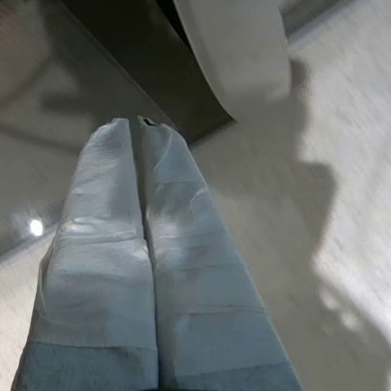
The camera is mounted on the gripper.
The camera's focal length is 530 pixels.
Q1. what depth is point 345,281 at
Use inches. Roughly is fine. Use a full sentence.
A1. From the lens, point 345,281 is about 13 inches away.

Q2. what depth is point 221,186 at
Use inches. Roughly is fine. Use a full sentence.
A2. From the lens, point 221,186 is about 14 inches away.

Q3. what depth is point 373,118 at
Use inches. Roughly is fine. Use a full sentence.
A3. From the lens, point 373,118 is about 14 inches away.

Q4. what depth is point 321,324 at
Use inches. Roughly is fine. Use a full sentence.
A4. From the lens, point 321,324 is about 13 inches away.

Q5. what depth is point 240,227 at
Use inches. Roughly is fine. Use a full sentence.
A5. From the lens, point 240,227 is about 14 inches away.

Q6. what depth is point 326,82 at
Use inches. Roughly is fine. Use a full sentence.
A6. From the lens, point 326,82 is about 14 inches away.

